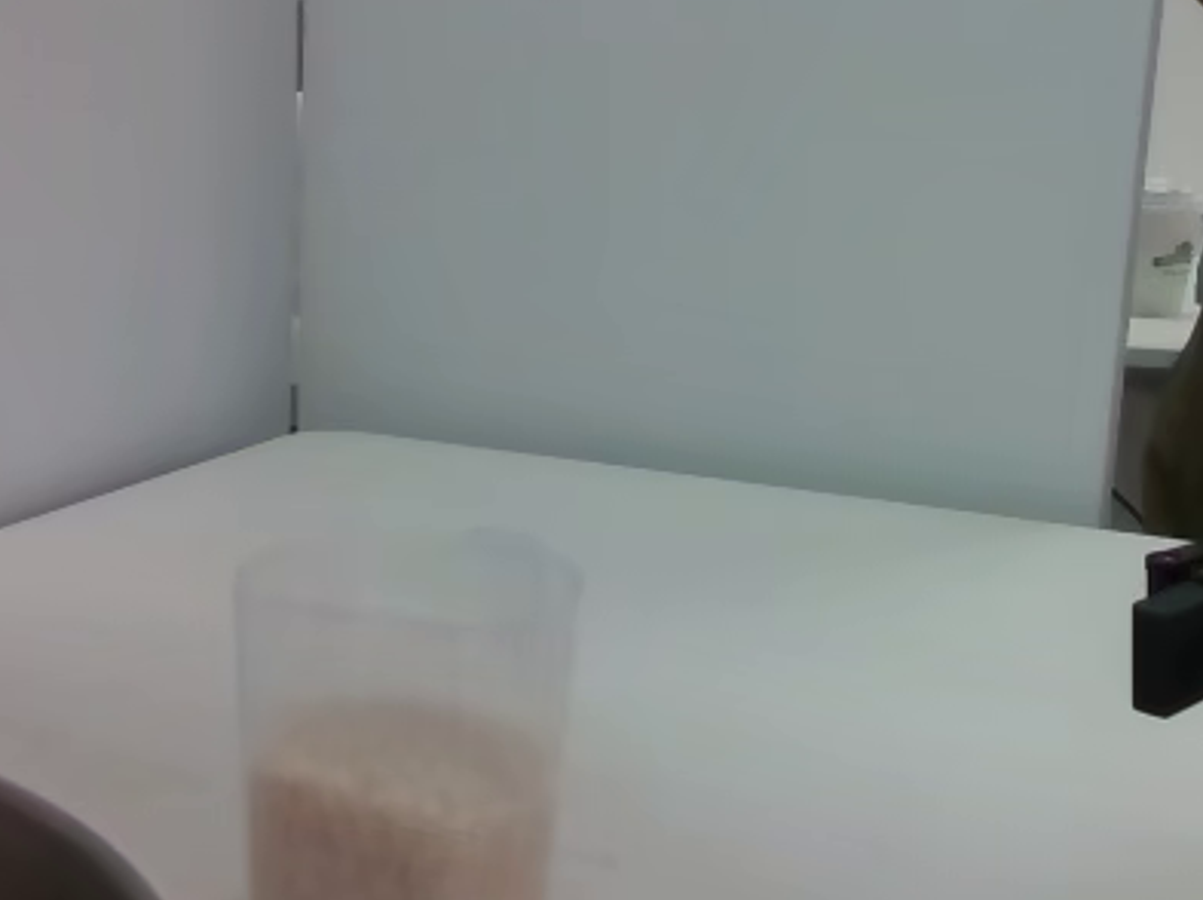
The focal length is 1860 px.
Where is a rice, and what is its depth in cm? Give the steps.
Location: (402, 837)
Opposite edges: (253, 836), (549, 858)
Span in the image = √((549 − 253)² + (858 − 836)²) = 297 px
Physical span ≈ 6.0 cm
Distance from the camera = focal length × physical span ÷ span in the image = 1860 × 6.0 ÷ 297 = 37.6 cm
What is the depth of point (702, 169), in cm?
83.3
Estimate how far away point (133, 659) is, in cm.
55.5
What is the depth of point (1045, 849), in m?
0.453
